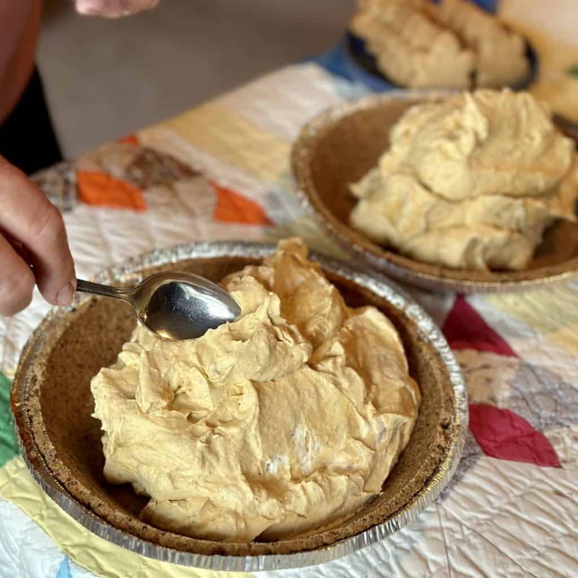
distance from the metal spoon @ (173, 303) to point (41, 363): 3 inches
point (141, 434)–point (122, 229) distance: 9 inches
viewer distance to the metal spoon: 22 inches
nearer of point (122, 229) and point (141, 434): Point (141, 434)
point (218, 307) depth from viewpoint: 22 inches
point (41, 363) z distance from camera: 22 inches
